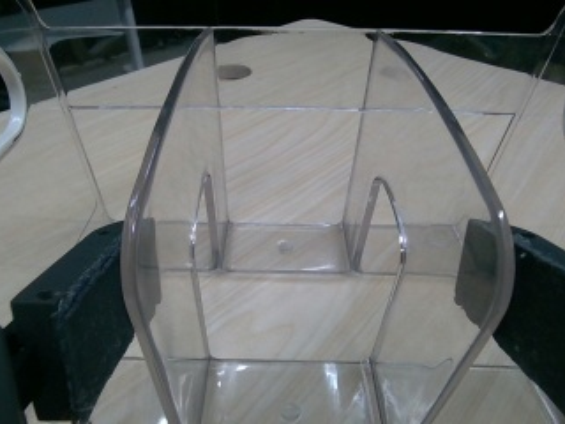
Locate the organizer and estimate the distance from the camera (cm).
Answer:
[306, 239], 25.1 cm

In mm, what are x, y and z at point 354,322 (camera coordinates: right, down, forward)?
(38, 59, 206)

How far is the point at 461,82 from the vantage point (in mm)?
180

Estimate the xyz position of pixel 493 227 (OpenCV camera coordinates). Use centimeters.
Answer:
(4.2, 0.3, 7.7)

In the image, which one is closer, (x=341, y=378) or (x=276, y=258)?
(x=341, y=378)

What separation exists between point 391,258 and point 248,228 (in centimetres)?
9.3

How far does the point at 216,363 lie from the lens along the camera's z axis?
186 mm

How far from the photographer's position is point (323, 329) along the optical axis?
0.663 ft

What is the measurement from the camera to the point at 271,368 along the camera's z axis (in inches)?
7.30

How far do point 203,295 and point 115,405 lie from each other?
6.8 centimetres

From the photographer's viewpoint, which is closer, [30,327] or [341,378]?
[30,327]

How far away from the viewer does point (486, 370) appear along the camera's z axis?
18.7cm

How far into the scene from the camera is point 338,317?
0.684 feet

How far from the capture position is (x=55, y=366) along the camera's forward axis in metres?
0.062

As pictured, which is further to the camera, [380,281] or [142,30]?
[380,281]

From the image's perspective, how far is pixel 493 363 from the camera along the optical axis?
191mm

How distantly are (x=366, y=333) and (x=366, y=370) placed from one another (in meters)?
0.021

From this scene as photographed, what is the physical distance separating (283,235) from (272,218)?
18 millimetres
